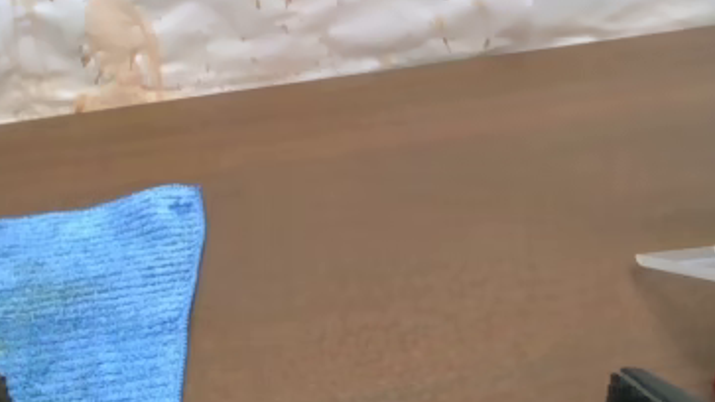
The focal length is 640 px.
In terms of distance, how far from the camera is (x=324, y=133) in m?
0.524

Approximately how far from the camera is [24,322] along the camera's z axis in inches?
13.89

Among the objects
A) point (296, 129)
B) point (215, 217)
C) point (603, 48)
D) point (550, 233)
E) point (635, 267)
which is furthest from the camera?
point (603, 48)

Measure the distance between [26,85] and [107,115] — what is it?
8.2 centimetres

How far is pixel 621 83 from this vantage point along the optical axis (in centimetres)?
56.5

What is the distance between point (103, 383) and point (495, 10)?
0.484 m

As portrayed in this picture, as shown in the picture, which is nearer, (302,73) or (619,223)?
(619,223)

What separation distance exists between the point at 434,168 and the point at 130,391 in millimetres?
260

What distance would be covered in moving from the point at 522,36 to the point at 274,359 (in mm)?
442

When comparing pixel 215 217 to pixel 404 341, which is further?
pixel 215 217

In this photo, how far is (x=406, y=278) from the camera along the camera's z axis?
1.230 ft

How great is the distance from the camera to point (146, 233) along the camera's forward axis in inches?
16.36

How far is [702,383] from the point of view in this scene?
1.009ft

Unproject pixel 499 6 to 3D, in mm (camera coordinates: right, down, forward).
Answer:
(133, -185, 616)

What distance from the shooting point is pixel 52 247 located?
41.0 centimetres

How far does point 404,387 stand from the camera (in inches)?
12.26

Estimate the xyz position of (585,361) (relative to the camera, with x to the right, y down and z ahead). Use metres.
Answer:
(0.108, 0.076, 0.319)

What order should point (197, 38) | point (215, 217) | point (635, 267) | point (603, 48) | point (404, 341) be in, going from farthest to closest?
1. point (603, 48)
2. point (197, 38)
3. point (215, 217)
4. point (635, 267)
5. point (404, 341)

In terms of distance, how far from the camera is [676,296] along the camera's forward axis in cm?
35.2

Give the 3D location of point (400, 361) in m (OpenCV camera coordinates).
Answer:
(0.021, 0.079, 0.324)

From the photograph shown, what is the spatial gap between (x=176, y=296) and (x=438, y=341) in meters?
0.149

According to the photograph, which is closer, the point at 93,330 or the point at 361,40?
the point at 93,330

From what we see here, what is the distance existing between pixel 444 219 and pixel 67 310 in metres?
0.237
